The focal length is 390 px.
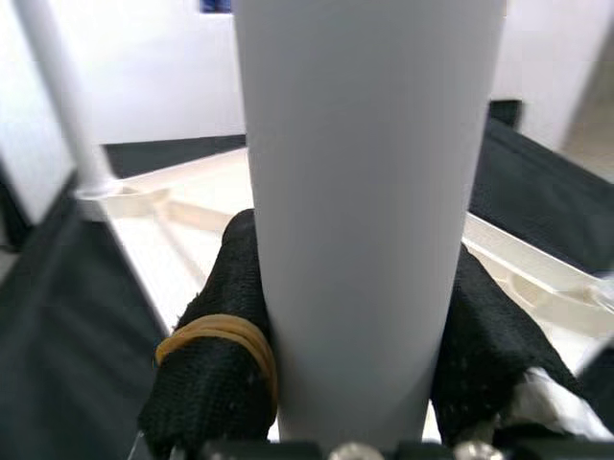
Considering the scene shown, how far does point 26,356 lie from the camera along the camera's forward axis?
0.334 m

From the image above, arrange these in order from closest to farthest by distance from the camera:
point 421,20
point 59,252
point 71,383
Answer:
point 421,20 → point 71,383 → point 59,252

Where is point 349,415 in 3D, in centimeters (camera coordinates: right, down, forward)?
(0.7, 3.1, 6.5)

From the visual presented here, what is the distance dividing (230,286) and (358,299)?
22 millimetres

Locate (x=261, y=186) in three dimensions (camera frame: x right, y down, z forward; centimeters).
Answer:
(-0.7, -0.6, 5.8)

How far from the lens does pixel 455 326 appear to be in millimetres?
63

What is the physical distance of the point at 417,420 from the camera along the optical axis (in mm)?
70

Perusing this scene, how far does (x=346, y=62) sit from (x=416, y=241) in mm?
26

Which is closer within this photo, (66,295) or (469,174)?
(469,174)

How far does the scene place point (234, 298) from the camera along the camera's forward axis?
0.062 meters

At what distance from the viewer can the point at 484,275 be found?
69 millimetres

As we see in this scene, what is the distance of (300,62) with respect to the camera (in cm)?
5.6

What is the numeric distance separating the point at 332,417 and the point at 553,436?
0.112 ft

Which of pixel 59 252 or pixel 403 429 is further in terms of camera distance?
pixel 59 252

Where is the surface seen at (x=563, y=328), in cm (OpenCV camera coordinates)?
(22.4, 9.0, 34.5)

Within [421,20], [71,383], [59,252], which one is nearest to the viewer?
[421,20]

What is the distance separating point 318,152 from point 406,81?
0.051 ft

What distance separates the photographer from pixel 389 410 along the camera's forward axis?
65mm

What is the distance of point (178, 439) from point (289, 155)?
44 mm

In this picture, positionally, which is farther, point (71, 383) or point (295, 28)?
point (71, 383)

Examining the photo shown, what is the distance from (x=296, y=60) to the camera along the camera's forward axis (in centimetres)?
5.6

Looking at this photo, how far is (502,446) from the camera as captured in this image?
6.1cm

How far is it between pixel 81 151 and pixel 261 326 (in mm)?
482
